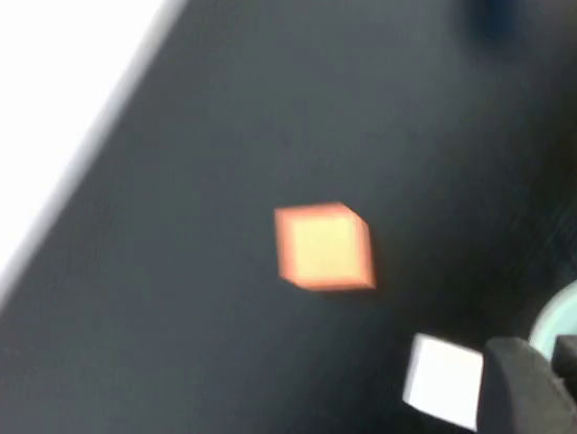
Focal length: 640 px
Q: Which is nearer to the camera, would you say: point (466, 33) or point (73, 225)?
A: Point (466, 33).
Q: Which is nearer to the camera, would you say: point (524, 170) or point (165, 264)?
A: Point (524, 170).
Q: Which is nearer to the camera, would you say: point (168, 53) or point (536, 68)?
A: Point (536, 68).
